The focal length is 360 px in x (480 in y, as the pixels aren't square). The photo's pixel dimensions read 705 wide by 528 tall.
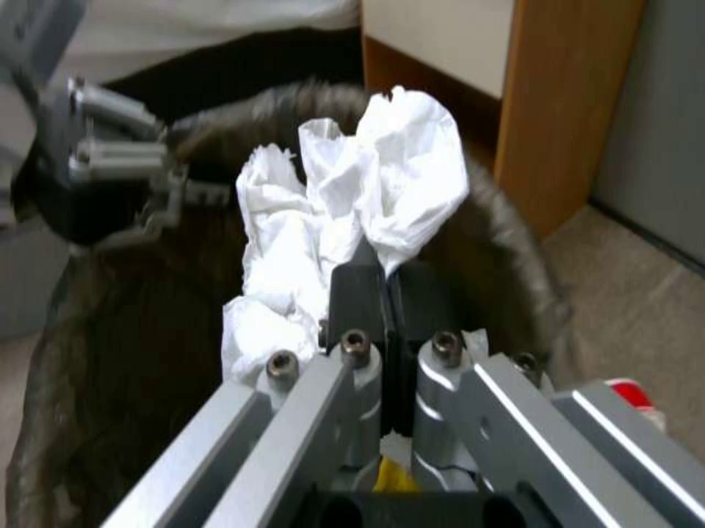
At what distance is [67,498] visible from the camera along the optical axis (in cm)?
19.2

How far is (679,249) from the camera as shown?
663 millimetres

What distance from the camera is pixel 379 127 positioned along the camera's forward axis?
140mm

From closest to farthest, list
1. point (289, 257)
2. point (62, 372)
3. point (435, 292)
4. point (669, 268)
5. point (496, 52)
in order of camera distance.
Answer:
point (435, 292), point (289, 257), point (62, 372), point (496, 52), point (669, 268)

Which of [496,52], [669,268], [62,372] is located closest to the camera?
[62,372]

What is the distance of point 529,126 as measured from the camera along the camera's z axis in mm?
558

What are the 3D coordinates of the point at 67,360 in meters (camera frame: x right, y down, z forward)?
(-0.168, 0.042, 0.207)

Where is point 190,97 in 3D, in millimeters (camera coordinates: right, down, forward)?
(-320, -249, 696)

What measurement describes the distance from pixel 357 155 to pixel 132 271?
0.182 m

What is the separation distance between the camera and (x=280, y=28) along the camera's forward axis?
702 mm

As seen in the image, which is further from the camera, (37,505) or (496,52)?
(496,52)

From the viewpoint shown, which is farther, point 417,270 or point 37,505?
point 37,505

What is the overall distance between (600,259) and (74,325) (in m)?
0.823

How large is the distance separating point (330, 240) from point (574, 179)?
73.2 centimetres

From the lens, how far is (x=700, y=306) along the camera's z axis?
1.997 feet

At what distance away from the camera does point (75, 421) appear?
0.677 ft

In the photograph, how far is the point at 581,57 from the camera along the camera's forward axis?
1.834 feet

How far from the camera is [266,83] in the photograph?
76.6 cm

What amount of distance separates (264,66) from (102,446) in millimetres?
655

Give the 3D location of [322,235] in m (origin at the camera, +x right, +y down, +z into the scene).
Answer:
(-0.013, -0.010, 0.152)

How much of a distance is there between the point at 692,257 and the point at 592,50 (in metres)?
0.358

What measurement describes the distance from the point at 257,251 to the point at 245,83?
0.673 meters

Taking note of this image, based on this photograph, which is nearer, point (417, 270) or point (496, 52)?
point (417, 270)
